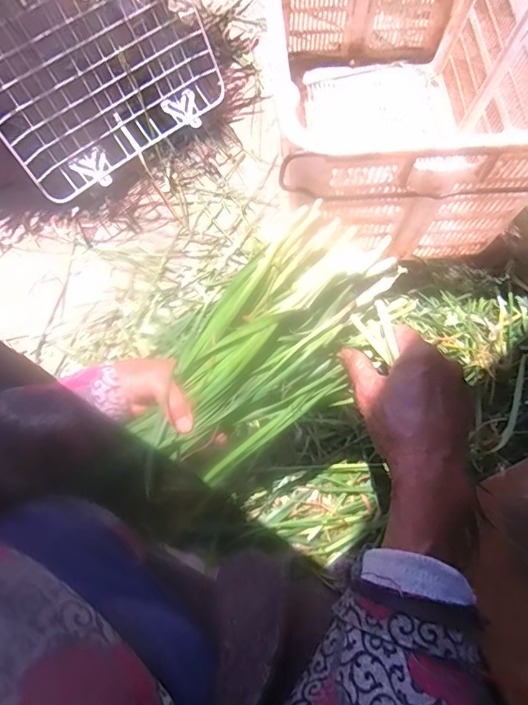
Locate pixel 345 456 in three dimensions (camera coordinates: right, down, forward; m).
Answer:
(0.106, 0.136, 0.615)

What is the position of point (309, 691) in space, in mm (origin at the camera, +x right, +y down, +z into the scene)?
(29, 215, 295)

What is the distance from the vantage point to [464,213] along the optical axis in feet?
2.676

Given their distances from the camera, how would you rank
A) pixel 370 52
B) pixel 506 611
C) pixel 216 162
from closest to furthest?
pixel 506 611, pixel 216 162, pixel 370 52

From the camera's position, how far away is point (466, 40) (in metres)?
1.080

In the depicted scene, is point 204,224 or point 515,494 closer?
point 515,494

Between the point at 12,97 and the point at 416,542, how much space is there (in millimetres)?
919

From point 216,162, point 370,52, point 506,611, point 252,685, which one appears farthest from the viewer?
point 370,52

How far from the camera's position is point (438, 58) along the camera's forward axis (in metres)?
1.164

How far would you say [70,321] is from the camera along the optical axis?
0.942m

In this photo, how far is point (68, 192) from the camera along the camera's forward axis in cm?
89.1

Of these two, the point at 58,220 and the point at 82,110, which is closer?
the point at 82,110

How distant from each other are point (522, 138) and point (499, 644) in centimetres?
62.3

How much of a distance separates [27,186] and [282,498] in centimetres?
90.2

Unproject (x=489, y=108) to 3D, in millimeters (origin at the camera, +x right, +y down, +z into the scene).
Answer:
(457, -496, 955)

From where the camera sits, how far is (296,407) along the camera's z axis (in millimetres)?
433

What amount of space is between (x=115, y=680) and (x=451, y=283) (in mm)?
886

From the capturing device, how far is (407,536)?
0.938 feet

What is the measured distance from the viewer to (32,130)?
2.738 feet

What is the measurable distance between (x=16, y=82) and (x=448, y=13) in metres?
0.983

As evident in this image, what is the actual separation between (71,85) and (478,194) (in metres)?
0.731

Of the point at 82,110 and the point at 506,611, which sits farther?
the point at 82,110

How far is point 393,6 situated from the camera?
1122mm
